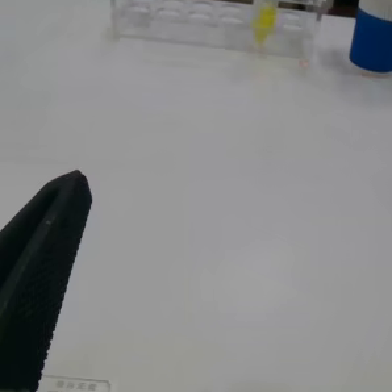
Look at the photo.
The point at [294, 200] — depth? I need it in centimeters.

32.3

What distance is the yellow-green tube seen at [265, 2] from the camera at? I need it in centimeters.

47.6

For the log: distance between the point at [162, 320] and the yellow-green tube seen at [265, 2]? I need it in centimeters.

38.2

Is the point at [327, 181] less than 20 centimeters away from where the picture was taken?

no

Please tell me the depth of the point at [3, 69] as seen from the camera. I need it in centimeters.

44.9

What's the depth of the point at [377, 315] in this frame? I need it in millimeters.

250

